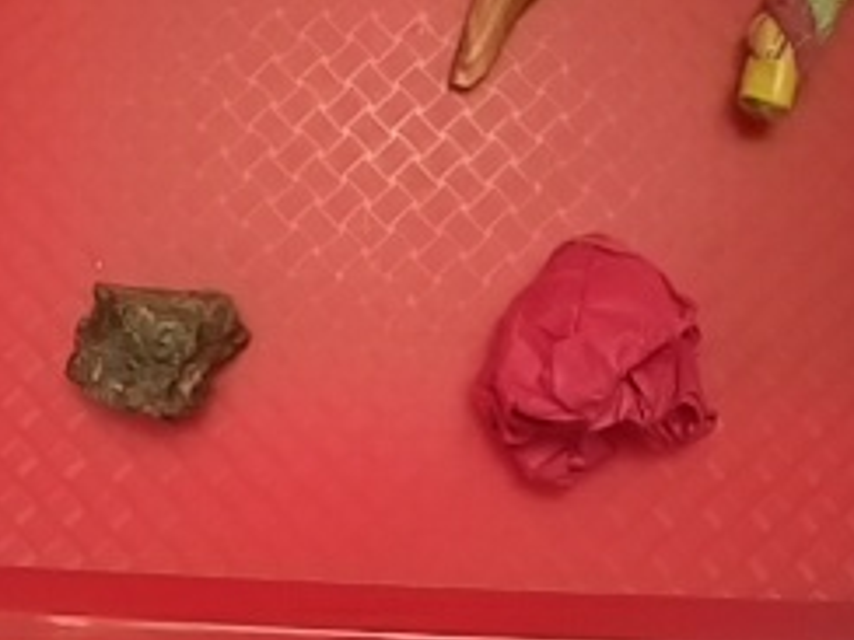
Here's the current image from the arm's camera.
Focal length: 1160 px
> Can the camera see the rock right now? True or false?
True
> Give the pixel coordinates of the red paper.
(593, 361)
